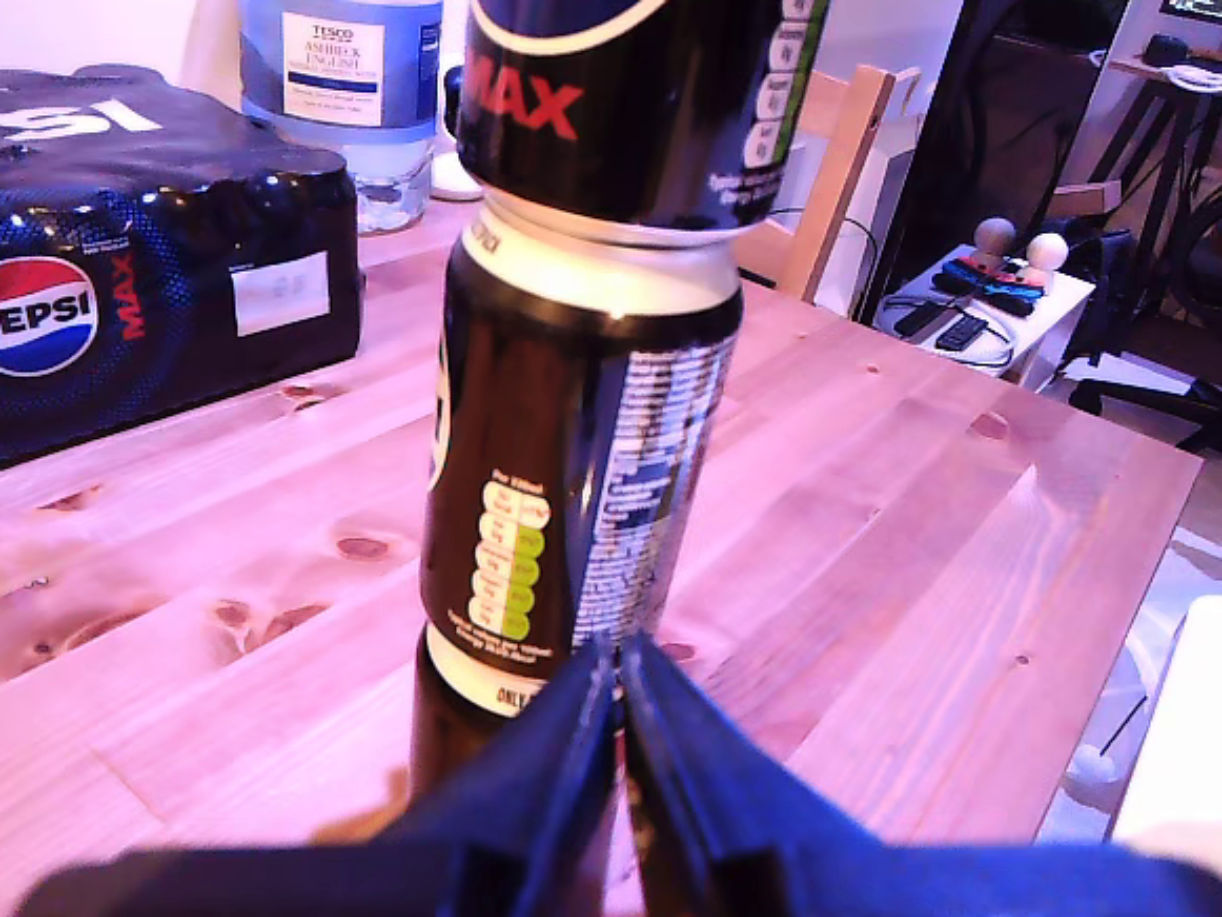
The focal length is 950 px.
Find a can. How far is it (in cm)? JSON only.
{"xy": [638, 72], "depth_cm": 15.3}
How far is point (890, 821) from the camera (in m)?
0.361
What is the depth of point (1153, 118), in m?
2.590
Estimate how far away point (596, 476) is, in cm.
19.9
